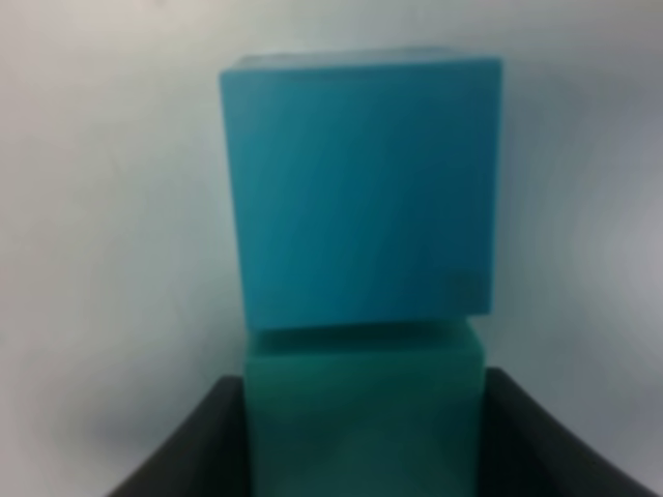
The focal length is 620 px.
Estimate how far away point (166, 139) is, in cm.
12.5
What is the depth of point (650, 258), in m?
0.144
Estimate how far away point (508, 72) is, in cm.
12.5
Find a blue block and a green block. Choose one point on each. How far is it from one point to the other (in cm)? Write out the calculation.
Blue block: pixel (363, 191), depth ≈ 9.8 cm
Green block: pixel (363, 415), depth ≈ 11.3 cm
Difference across the image ≈ 3.9 cm
Depth difference = 11.3 - 9.8 = 1.5 cm
Total distance = sqrt(difference across the image^2 + depth difference^2) = sqrt(3.9^2 + 1.5^2) = 4.2 cm
